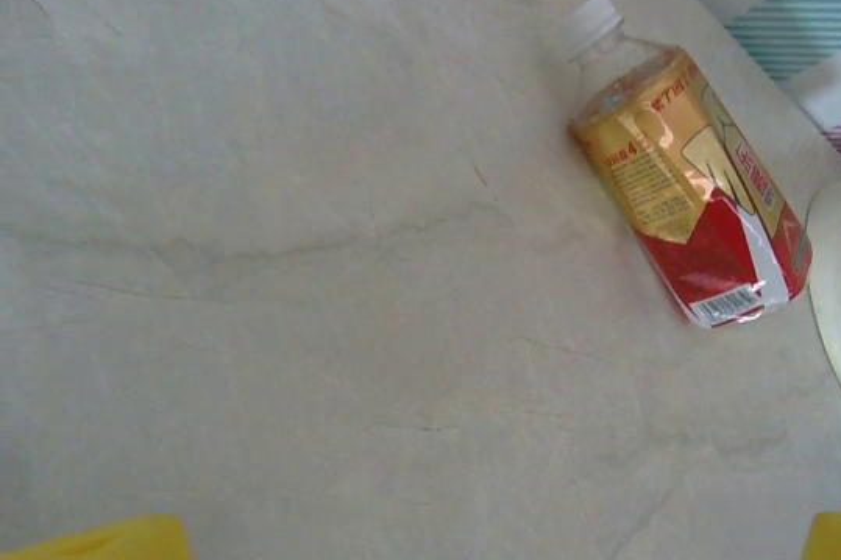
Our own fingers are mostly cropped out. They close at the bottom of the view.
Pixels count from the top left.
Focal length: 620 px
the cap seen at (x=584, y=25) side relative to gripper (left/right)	Right.
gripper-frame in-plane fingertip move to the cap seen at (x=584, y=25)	2 in to the right; 3 in up.
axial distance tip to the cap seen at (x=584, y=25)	10 in.
